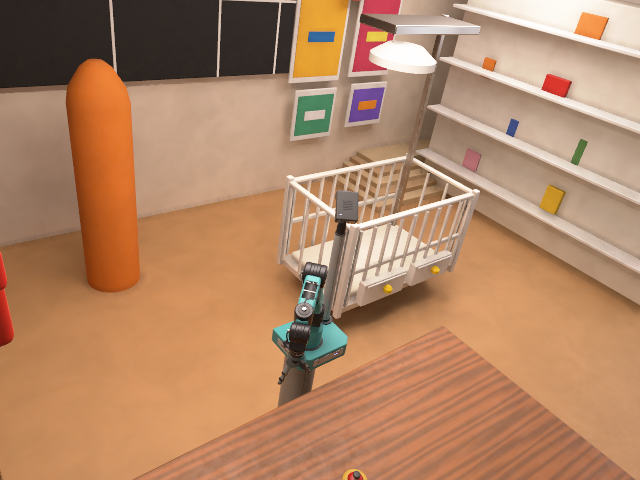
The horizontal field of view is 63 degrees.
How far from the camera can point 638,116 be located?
14.716ft

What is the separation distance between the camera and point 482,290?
477.7 centimetres

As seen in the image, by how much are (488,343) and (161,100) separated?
345.1 centimetres

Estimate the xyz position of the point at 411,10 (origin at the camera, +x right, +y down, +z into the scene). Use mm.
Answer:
(1024, -2568, 5785)

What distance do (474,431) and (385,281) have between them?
5.056 ft

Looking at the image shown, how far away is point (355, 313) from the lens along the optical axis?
13.908 feet

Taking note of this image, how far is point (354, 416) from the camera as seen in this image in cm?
241.0

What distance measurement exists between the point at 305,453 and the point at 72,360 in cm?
198.9

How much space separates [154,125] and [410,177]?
120.68 inches

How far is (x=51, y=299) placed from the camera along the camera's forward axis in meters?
3.877

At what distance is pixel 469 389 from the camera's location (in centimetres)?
265.8

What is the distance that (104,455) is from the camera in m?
2.886

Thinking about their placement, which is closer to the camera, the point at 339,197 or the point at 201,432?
the point at 339,197

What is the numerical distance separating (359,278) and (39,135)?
9.051 feet

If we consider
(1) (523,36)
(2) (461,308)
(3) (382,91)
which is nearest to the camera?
(2) (461,308)

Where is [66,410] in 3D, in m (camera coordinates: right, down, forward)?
(-1.517, 1.020, 3.094)

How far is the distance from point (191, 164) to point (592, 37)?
3.863 meters

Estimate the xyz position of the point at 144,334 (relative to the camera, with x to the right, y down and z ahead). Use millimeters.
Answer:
(-1259, 678, 3708)

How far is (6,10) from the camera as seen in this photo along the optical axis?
3.459m

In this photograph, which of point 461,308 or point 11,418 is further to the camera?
point 461,308

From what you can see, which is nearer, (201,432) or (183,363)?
(201,432)

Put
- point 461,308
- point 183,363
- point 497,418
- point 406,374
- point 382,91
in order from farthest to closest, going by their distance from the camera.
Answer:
1. point 382,91
2. point 461,308
3. point 183,363
4. point 406,374
5. point 497,418

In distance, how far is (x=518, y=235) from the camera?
5.792 m
